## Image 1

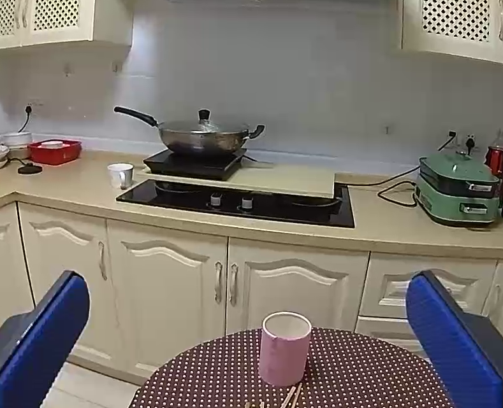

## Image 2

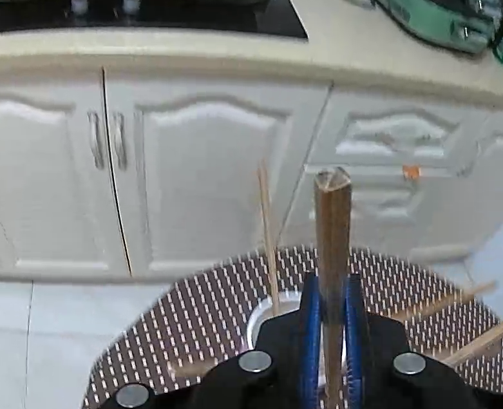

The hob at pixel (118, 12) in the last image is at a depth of 2 feet.
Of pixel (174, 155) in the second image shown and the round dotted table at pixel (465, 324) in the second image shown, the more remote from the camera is pixel (174, 155) in the second image shown.
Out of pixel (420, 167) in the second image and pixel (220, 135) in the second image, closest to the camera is pixel (220, 135) in the second image.
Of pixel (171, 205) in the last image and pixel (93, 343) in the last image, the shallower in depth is pixel (171, 205) in the last image.
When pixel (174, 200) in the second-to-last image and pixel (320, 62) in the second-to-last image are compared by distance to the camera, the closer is pixel (174, 200) in the second-to-last image.
